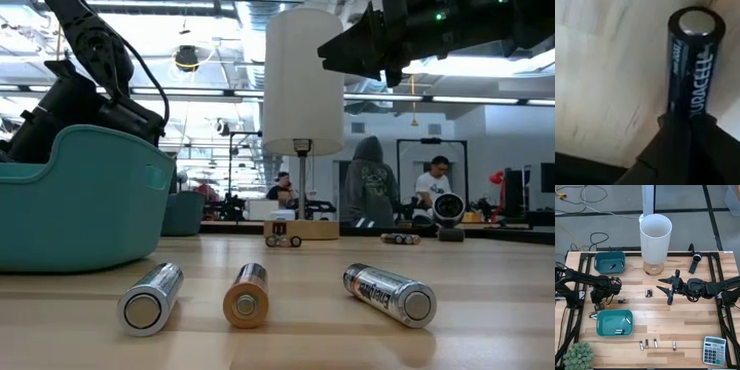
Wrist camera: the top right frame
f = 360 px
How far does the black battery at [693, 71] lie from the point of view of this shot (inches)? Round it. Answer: Around 3 inches.
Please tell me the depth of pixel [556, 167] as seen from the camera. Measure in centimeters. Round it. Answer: Around 15 centimeters.
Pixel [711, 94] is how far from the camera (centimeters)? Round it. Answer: Around 12 centimeters.
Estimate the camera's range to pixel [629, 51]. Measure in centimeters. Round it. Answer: Around 10 centimeters.
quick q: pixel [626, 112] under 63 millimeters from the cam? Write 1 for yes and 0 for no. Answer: 0
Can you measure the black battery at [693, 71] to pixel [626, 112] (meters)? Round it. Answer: Around 0.05 meters.
